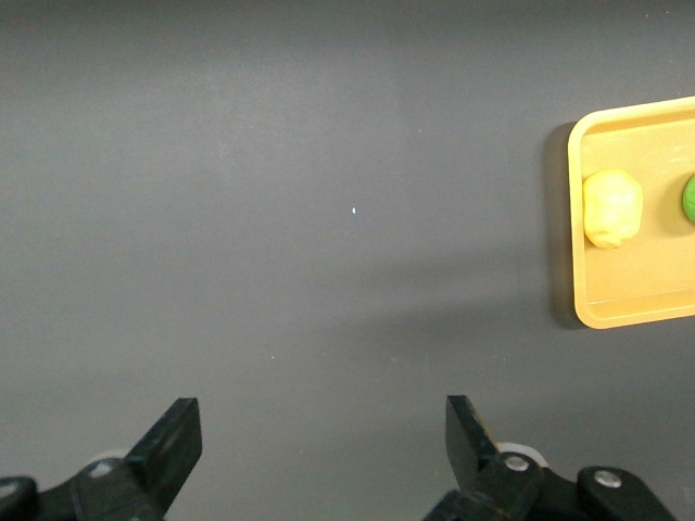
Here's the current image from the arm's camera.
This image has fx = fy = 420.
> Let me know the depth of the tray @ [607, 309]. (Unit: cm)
53.6 cm
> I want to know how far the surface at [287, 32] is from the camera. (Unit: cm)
47.8 cm
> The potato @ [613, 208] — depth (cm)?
48.0 cm
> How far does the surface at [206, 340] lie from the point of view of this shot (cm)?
54.4 cm
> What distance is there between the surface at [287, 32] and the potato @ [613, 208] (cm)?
42.5 cm
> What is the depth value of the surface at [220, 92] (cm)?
48.8 cm
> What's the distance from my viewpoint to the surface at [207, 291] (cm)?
53.2 cm
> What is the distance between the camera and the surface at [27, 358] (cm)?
54.3 cm
